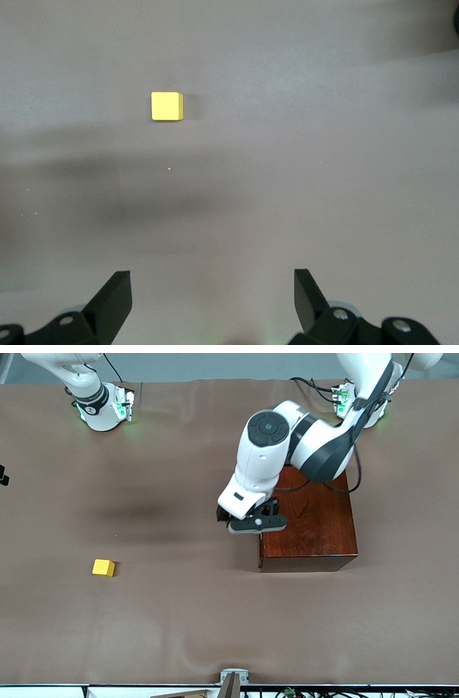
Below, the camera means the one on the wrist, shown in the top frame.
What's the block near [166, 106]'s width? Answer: 5.7 cm
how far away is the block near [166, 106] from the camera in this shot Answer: 50.2 cm
